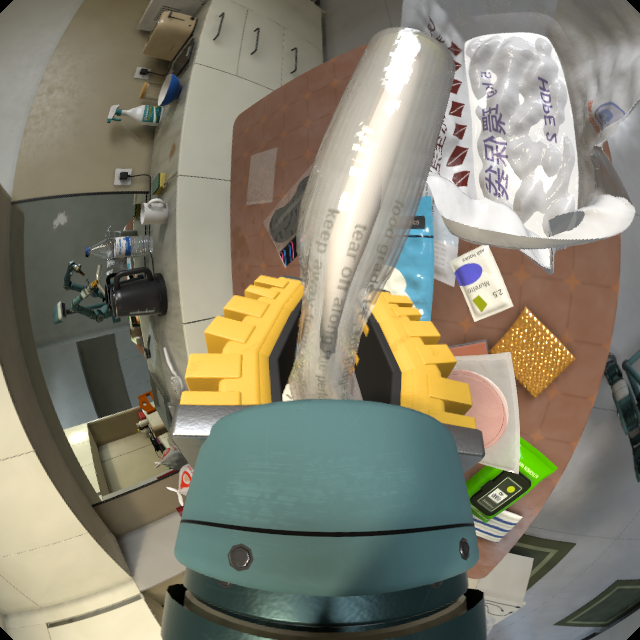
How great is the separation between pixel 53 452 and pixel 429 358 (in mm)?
1444

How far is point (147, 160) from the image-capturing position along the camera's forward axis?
36.79 inches

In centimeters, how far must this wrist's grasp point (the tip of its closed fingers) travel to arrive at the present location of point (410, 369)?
4.7

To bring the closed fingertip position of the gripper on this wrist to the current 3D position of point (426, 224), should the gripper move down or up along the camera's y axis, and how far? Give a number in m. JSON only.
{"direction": "up", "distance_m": 0.137}

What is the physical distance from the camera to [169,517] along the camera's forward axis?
116.8 cm

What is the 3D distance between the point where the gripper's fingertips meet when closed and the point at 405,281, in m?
0.289

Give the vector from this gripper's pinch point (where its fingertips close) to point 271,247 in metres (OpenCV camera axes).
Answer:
(-0.114, -0.167, 0.466)

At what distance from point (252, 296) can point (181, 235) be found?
33.34 inches

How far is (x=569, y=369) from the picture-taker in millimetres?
245

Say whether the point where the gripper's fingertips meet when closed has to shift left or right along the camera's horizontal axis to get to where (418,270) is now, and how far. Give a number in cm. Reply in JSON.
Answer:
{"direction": "right", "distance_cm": 13.5}

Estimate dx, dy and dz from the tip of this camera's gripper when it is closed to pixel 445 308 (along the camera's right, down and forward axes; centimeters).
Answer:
(17.9, -1.9, 24.3)

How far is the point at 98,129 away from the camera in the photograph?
692mm

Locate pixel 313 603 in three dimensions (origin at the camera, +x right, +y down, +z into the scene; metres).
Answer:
(-0.001, 0.037, 0.021)

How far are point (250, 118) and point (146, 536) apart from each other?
2.059 meters

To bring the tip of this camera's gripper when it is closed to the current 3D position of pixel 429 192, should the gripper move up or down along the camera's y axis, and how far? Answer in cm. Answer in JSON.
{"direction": "up", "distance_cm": 18.6}

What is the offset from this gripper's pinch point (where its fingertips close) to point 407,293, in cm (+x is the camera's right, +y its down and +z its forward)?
(12.4, -4.1, 25.7)

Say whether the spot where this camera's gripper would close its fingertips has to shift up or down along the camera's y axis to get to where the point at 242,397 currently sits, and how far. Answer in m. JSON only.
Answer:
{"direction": "down", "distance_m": 0.017}

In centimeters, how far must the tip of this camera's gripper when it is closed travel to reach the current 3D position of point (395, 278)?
29.2

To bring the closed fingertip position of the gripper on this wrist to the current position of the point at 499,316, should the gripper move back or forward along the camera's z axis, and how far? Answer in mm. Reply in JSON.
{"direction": "forward", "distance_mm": 191}

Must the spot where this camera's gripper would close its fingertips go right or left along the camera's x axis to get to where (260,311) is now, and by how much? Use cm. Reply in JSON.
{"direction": "left", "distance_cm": 2.5}
